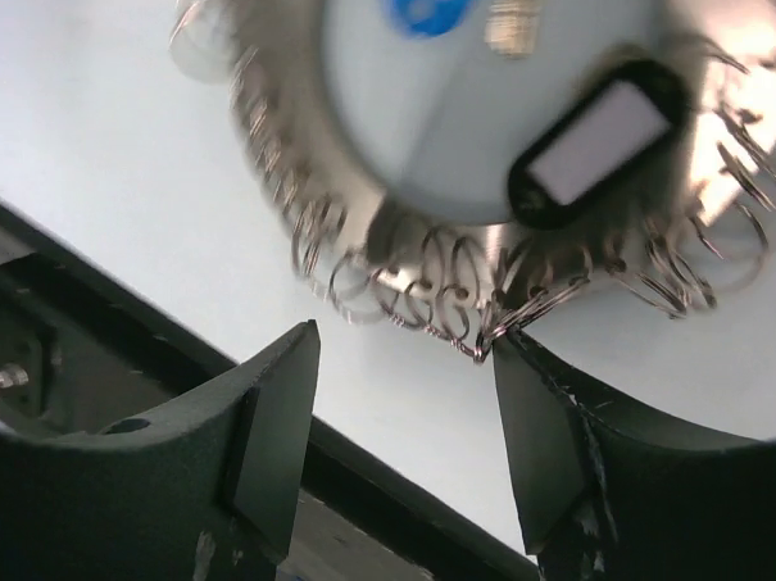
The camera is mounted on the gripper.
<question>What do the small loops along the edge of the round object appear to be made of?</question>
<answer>Thin metal wire</answer>
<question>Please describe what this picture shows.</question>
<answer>Two dark gripper fingers are positioned over a white surface beside a round, metallic-looking object edged with wire loops, on which blue, yellowish and black-and-white items can be seen.</answer>
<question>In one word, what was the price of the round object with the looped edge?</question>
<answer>Unknown</answer>
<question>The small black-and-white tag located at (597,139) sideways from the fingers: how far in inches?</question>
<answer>1.9 inches to the right</answer>
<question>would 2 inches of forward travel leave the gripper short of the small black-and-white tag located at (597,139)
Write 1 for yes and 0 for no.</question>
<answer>0</answer>
